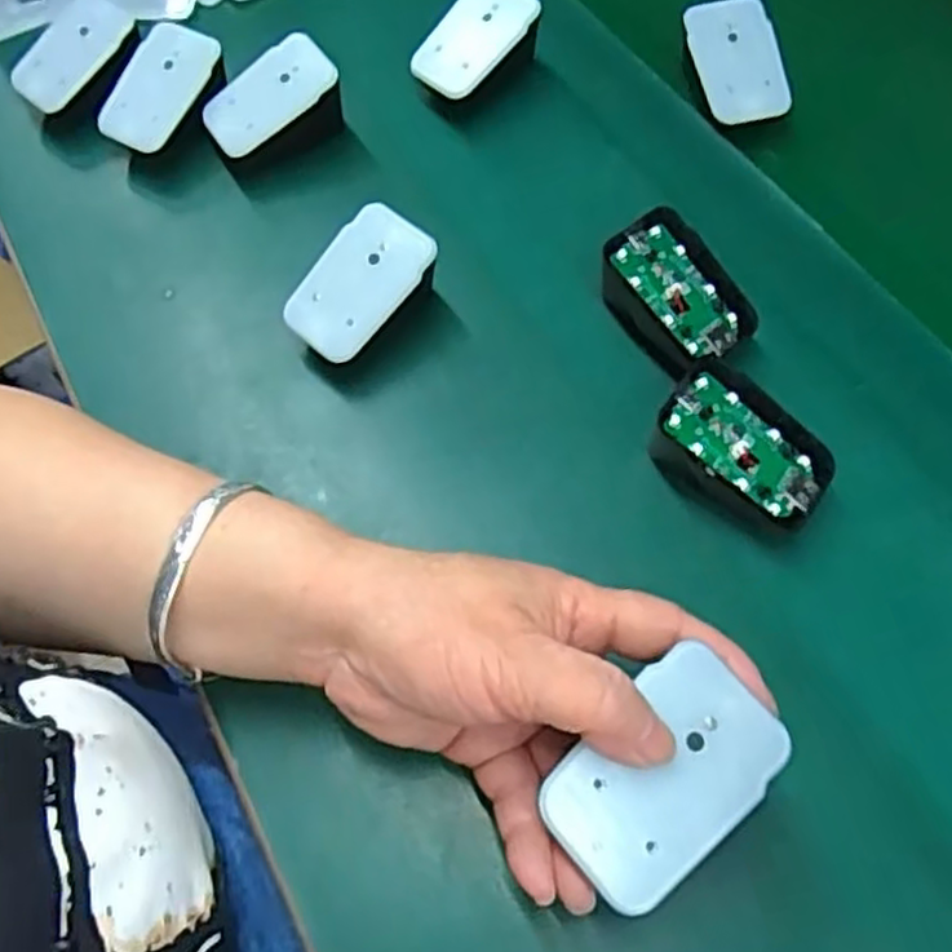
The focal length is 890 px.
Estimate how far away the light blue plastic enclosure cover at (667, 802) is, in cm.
25.7
